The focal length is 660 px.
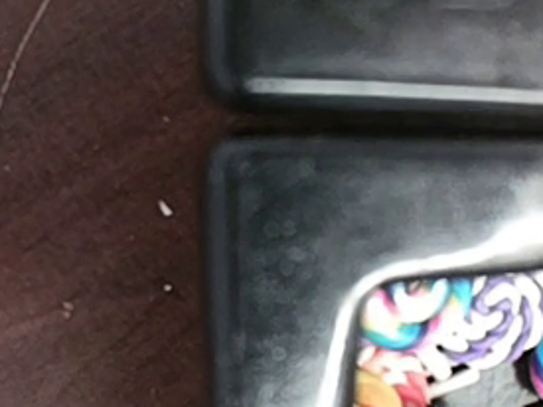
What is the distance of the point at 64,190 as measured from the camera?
0.175 metres

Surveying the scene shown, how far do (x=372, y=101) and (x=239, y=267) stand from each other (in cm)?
1.4

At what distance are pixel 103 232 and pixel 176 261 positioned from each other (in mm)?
22

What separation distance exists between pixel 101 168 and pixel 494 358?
11.1 cm

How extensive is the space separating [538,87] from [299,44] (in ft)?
0.059

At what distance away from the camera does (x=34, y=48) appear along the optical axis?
0.563 feet

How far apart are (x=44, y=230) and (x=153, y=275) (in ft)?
0.107

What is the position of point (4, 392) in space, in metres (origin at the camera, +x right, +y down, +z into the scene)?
(-0.077, 0.054, 0.176)

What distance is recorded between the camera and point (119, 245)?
17.8 centimetres

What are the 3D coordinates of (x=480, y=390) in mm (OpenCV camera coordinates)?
(43, 38, 128)

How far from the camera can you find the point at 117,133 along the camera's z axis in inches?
6.92

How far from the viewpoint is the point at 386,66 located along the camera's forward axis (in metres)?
0.041

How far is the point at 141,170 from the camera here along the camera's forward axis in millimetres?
177

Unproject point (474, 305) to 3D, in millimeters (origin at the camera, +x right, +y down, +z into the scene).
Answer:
(39, 19, 121)

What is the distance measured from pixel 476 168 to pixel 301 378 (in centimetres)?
1.9

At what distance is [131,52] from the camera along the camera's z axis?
6.89 inches

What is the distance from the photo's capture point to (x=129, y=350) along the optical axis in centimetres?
18.0

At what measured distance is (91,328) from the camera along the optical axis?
0.585ft
